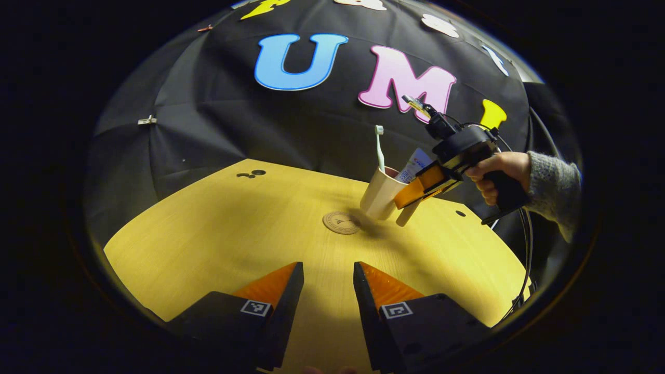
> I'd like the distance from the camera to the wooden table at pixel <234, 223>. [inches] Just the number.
11.3
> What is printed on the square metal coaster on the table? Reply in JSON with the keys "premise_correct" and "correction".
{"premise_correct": false, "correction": "The coaster is round and looks brown and wooden, not square and metal."}
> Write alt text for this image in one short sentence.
Fisheye view of a person using a hand-held gripper to hold a cup with a toothbrush in it over a wooden table, with colourful letters on a dark backdrop.
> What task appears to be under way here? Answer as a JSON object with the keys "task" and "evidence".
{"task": "Moving a cup with a hand-held gripper, possibly to or from the coaster", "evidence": "A gripper held by a person is at the tilted cup, right beside the round coaster"}
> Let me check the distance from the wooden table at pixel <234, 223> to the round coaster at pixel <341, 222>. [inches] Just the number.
9.4
